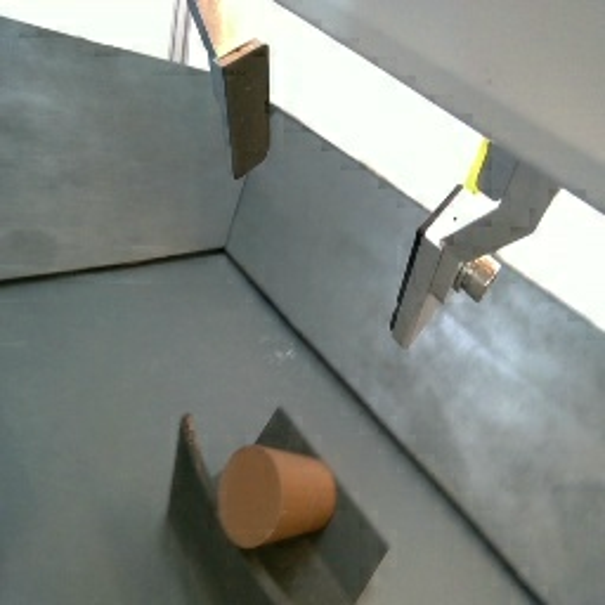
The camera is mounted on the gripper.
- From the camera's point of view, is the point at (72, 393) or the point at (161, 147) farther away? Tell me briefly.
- the point at (161, 147)
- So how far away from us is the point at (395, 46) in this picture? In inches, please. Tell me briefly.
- 2.8 inches, roughly.
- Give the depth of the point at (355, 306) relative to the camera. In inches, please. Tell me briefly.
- Maybe 17.9 inches.
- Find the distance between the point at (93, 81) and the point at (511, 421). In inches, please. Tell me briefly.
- 21.3 inches
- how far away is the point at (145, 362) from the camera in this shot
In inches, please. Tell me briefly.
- The point at (145, 362) sits about 14.2 inches away.
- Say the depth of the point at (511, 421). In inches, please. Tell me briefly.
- Roughly 14.3 inches from the viewpoint.
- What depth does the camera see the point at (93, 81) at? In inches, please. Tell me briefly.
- I'd say 17.2 inches.
